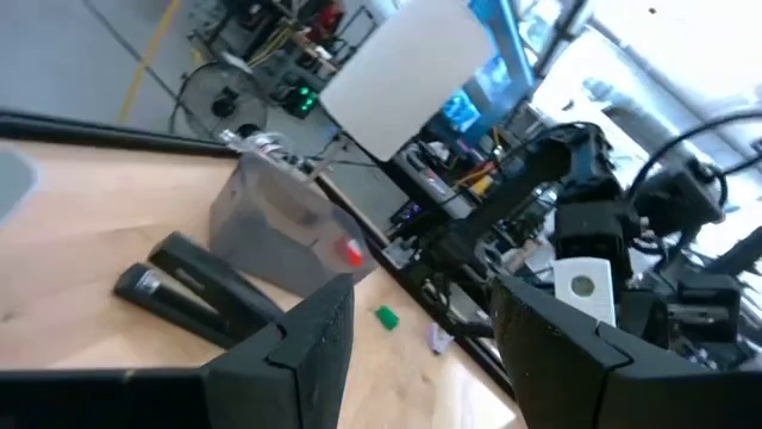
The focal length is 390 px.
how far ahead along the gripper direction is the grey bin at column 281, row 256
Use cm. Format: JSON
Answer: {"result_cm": 30.8}
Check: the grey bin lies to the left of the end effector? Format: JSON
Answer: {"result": true}
